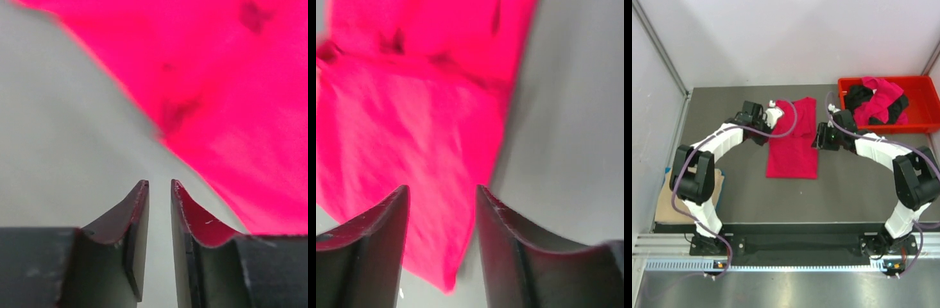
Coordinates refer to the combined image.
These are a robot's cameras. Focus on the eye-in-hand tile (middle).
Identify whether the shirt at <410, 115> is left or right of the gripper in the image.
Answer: The shirt at <410, 115>? left.
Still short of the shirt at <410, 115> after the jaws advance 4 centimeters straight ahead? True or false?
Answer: True.
